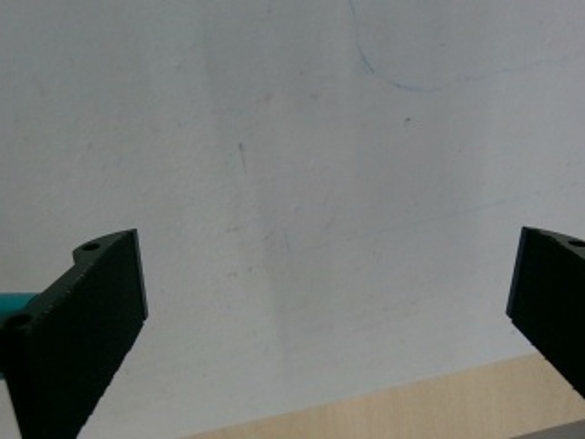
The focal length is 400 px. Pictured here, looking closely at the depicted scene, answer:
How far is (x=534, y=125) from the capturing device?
21.7 centimetres

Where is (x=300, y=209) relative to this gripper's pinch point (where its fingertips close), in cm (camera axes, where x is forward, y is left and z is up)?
(10.3, 0.2, 1.2)

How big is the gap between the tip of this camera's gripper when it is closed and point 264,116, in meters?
0.101

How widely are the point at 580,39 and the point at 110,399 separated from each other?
333mm

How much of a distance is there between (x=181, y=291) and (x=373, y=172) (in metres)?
0.125

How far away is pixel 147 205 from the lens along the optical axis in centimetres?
20.2

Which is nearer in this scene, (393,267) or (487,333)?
(393,267)

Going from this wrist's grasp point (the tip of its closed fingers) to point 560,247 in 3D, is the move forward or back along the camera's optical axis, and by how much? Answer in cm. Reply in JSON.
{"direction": "back", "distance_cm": 2.8}

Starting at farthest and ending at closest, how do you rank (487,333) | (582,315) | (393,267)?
(487,333), (393,267), (582,315)

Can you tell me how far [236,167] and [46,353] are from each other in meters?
0.147

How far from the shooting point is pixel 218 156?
19.8 centimetres

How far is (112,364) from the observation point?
8.4cm

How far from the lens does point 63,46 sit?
169mm

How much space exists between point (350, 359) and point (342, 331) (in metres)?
0.024

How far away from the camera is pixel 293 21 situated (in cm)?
17.9

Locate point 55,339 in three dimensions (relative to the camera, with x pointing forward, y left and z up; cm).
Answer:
(6.4, 3.9, -2.0)

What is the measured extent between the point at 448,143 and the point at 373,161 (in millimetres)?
42

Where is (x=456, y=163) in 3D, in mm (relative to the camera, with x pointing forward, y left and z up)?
(219, -89, 30)

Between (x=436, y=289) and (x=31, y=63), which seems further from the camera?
(x=436, y=289)

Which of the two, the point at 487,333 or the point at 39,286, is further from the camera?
the point at 487,333

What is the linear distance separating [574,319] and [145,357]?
223mm

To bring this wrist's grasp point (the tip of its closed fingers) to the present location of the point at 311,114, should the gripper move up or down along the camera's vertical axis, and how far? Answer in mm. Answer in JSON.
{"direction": "up", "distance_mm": 58}

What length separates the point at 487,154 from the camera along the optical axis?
21.9 cm

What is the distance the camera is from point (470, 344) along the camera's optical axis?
0.273 metres

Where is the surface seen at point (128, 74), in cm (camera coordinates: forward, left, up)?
(17.7, 7.4, 6.6)

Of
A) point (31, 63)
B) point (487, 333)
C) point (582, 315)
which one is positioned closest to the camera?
point (582, 315)

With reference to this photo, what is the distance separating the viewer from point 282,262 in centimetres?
22.6
